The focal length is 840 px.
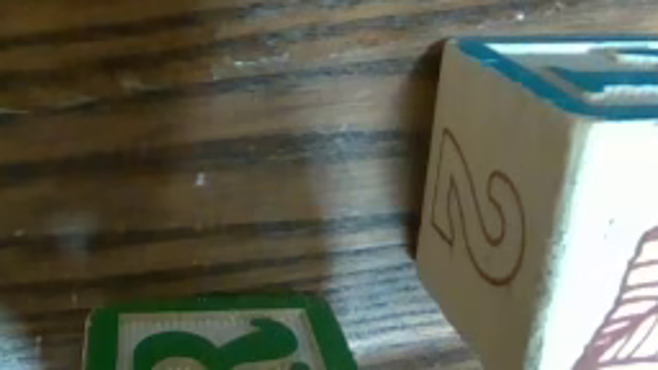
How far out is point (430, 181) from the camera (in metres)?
0.102

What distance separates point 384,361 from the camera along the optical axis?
0.115 metres

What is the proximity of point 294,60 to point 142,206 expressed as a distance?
0.025 meters

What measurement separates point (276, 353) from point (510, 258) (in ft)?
0.088

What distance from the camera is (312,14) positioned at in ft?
0.308

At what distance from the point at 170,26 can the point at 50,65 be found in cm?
1.4

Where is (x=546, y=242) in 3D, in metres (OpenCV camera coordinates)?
(0.019, 0.005, 0.078)

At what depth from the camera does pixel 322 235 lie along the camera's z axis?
4.13 inches

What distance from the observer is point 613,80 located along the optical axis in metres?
0.085

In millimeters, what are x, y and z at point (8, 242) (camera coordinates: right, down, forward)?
(-38, 7, 94)

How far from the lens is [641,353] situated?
0.275 ft

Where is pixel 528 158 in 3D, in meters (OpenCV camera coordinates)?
(0.018, -0.002, 0.080)

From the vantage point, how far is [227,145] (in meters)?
0.097

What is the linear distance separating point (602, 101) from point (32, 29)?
0.187ft

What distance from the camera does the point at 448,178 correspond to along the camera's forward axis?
3.81 inches

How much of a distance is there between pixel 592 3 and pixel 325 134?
34 millimetres

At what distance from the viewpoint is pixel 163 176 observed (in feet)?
0.316

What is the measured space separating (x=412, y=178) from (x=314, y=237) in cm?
1.4
